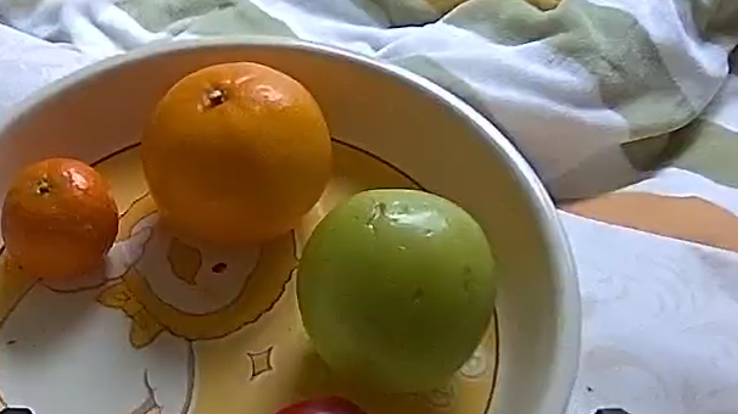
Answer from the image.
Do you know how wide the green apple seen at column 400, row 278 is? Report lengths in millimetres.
51 mm
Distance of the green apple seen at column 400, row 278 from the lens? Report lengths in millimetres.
224 mm
